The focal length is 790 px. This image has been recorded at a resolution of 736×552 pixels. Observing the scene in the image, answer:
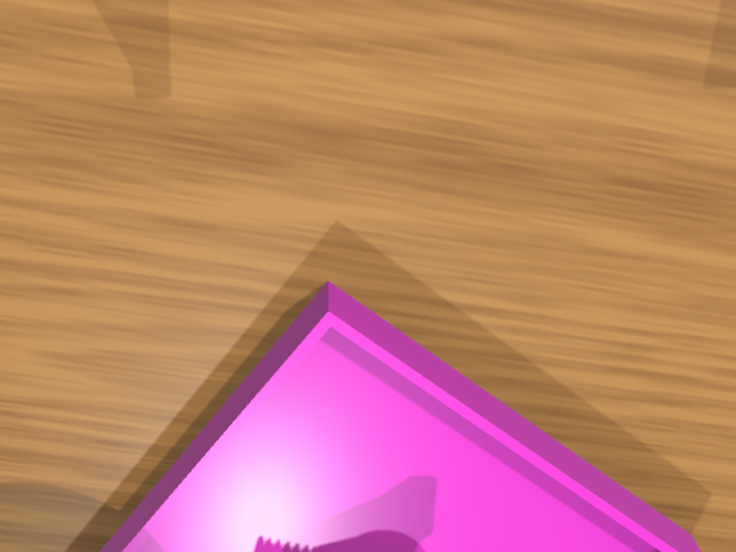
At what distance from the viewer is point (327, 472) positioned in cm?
17.8

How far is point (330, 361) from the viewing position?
16.7cm

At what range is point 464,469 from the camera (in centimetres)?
18.0

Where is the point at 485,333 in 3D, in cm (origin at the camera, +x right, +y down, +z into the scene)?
(2.5, 1.2, 16.9)

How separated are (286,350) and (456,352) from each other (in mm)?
38

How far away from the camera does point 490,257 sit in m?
0.162

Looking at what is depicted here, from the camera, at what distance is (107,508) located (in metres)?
0.183

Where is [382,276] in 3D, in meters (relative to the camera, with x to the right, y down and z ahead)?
(0.003, 0.000, 0.163)

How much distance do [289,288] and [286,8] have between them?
55 millimetres

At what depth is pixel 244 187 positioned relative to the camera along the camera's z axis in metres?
0.154

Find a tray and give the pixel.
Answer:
(382,513)

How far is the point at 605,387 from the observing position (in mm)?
176

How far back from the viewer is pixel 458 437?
176 millimetres
